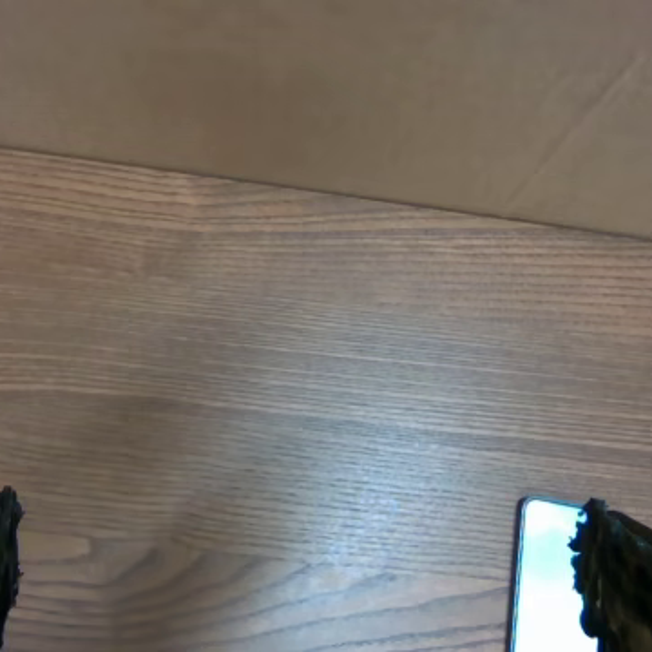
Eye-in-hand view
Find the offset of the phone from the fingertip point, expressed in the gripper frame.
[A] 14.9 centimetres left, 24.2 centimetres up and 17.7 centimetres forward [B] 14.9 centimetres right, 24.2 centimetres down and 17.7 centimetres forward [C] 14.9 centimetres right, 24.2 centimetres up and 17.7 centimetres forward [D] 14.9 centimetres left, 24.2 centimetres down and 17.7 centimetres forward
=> B
